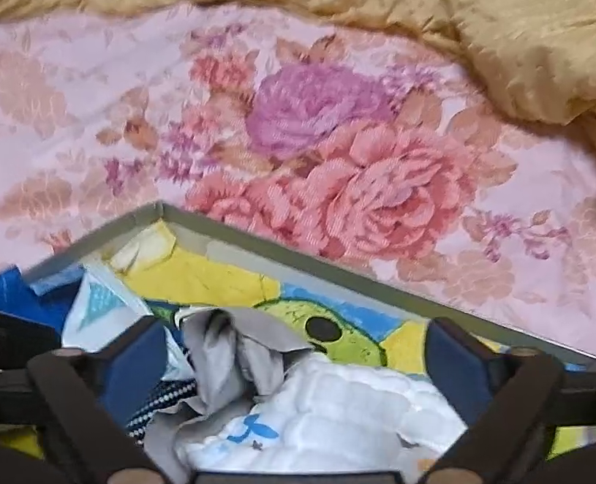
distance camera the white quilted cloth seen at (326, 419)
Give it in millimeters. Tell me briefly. It's roughly 192 millimeters from the lens.
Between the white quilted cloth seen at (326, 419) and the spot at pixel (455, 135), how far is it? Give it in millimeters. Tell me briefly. 357 millimeters
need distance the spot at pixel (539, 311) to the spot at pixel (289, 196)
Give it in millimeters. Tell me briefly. Approximately 221 millimeters.
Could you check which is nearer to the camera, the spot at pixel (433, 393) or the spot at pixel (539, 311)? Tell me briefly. Should be the spot at pixel (433, 393).
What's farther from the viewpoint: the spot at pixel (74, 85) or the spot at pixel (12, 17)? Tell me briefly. The spot at pixel (12, 17).
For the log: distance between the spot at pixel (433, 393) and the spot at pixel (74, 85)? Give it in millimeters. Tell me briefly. Just about 423 millimeters.
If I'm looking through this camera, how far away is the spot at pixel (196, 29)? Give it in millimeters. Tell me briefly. The spot at pixel (196, 29) sits about 543 millimeters away.
